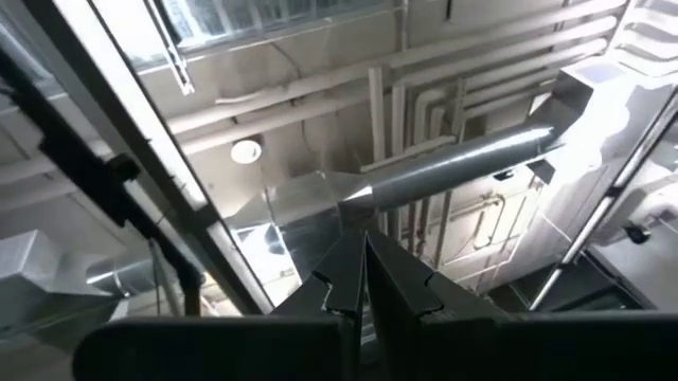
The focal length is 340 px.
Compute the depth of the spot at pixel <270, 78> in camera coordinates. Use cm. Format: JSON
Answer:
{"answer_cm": 194.8}
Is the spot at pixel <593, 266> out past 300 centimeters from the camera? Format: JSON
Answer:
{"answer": true}
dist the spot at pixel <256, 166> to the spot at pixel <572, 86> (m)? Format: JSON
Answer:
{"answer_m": 2.407}
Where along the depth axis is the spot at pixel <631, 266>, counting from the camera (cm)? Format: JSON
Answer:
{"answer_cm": 443.8}
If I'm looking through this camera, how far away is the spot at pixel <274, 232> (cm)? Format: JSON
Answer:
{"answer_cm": 240.8}
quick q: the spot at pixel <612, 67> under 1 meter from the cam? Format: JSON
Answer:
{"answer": false}
